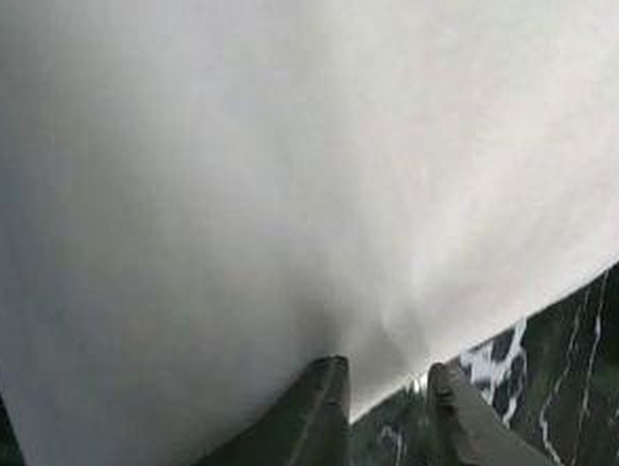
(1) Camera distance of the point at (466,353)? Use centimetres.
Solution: 19.1 cm
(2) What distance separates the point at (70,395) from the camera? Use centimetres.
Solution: 11.5 cm
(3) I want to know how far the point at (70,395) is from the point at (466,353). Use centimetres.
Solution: 10.3 cm
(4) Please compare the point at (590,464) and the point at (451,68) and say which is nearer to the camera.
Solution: the point at (451,68)
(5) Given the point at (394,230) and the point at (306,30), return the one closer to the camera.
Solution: the point at (306,30)
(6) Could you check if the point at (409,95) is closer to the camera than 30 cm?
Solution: yes
